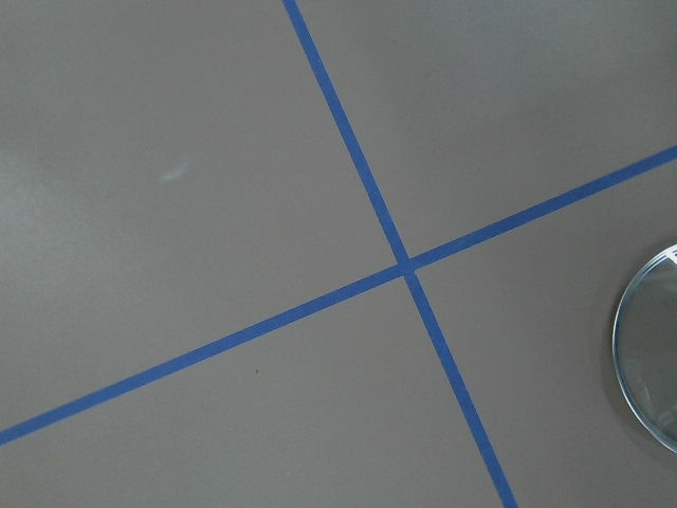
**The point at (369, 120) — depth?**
It's about 400 millimetres away.

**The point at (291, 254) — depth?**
It's about 391 millimetres away.

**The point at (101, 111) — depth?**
It's about 403 millimetres away.

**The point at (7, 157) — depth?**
It's about 400 millimetres away.

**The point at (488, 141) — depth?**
It's about 398 millimetres away.

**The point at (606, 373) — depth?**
It's about 380 millimetres away.

